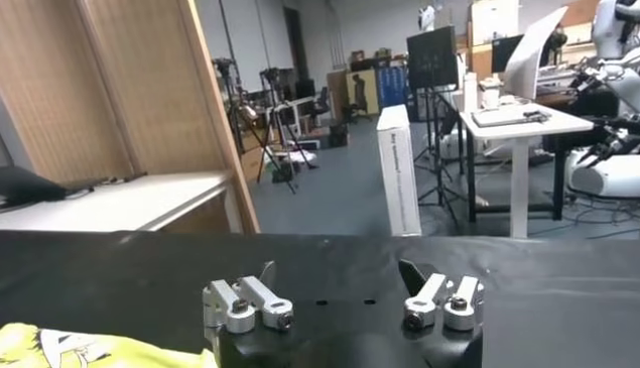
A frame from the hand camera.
### depth from camera for the shirt @ (89, 352)
around 0.43 m

### Of pixel (329, 190) and pixel (505, 92), which sits deeper in the scene?
pixel (329, 190)

### Estimate the camera's range to pixel (472, 226).
around 2.12 m

### From the camera's point of view, which is nearer: pixel (70, 49) or pixel (421, 137)?
pixel (70, 49)

